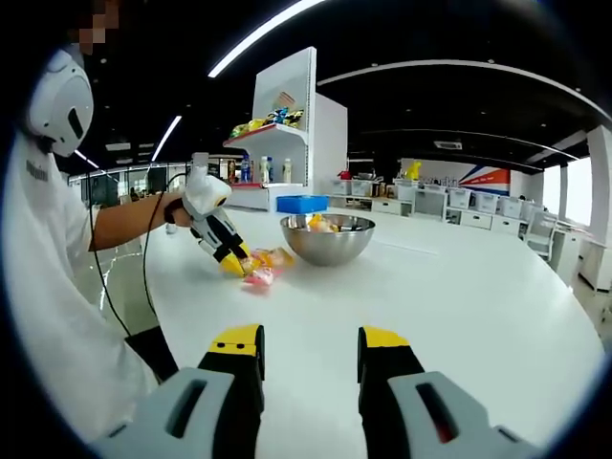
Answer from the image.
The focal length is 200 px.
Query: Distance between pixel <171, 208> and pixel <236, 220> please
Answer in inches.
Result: 24.0
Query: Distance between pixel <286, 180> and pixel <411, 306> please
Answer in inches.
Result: 48.2
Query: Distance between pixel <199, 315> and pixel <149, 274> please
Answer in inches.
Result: 8.3
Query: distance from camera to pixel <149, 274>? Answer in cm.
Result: 31.5
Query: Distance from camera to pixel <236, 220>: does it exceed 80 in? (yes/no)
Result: No
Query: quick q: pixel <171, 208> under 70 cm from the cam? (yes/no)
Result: Yes
